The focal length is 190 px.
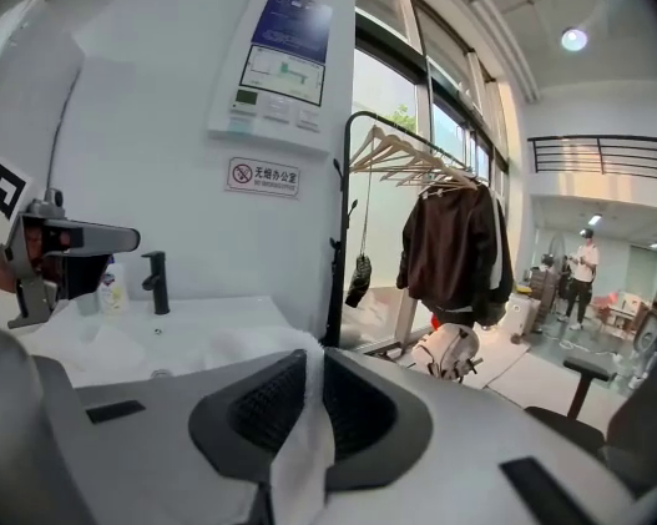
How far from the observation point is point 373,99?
1.075m

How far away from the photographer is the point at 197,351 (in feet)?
1.322

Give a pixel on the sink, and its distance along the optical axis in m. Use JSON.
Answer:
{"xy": [167, 318], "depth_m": 0.410}

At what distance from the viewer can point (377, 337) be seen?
1.519 metres

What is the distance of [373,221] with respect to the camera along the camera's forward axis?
1082mm

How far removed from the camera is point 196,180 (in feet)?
1.582

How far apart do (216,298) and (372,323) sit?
120.0 cm

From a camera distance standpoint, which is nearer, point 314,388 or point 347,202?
point 314,388

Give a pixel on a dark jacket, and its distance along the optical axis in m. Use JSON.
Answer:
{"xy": [454, 243], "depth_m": 0.895}

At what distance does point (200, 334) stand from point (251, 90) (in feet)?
2.535

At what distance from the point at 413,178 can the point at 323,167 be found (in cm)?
66.0

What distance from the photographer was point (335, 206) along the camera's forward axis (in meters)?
0.719

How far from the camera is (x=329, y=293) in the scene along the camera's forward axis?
776mm

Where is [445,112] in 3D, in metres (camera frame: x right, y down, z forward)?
(1.200, -1.476, 1.408)

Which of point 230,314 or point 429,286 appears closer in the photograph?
point 230,314

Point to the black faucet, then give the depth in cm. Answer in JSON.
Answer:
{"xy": [156, 281], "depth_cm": 39.4}

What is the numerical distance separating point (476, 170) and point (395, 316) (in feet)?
6.296

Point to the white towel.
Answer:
(301, 457)

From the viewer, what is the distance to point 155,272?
393 millimetres

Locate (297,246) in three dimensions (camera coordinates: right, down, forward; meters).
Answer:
(-0.115, -0.059, 0.681)

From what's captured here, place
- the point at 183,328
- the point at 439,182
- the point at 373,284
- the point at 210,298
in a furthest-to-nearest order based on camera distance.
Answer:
the point at 373,284, the point at 439,182, the point at 210,298, the point at 183,328
